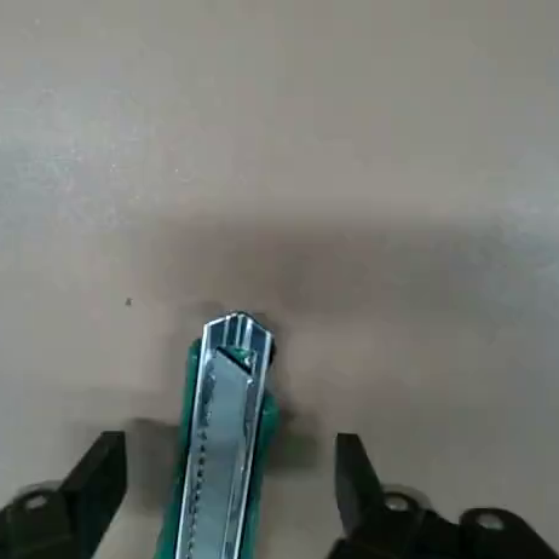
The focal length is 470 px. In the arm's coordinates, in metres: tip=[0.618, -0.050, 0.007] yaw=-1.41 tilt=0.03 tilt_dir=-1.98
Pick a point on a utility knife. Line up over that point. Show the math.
Utility knife: at (222, 447)
Spot straight below the gripper: (232, 449)
Error right in the picture ~ -0.003 m
Error up in the picture ~ 0.006 m
Picture right, in the arm's axes = (cos(yaw), sin(yaw)) = (cos(-1.41), sin(-1.41)) = (0.160, -0.987)
Picture up, in the arm's axes = (-sin(yaw), cos(yaw)) = (0.987, 0.160)
Move = error right * picture right + error up * picture up = -0.003 * (0.160, -0.987) + 0.006 * (0.987, 0.160) = (0.005, 0.004) m
New position = tip + move = (0.618, -0.050) + (0.005, 0.004) = (0.623, -0.046) m
Length of the move = sqrt(0.005**2 + 0.004**2) = 0.006 m
Lined up to begin with (within 0.02 m)? 0.006 < 0.02, so yes
